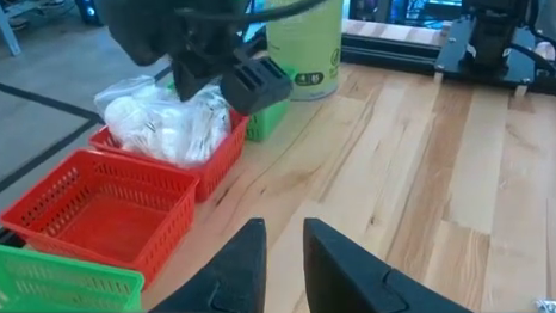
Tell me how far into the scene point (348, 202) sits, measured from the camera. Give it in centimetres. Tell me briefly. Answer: The estimated depth of point (348, 202) from the camera is 40.6 centimetres.
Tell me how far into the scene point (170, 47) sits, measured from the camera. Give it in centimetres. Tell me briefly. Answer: The estimated depth of point (170, 47) from the camera is 26.8 centimetres.
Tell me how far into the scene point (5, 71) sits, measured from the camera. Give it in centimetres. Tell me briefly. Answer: The estimated depth of point (5, 71) from the camera is 273.4 centimetres.
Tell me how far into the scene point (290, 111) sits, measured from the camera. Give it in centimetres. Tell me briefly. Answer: The estimated depth of point (290, 111) from the camera is 54.8 centimetres.
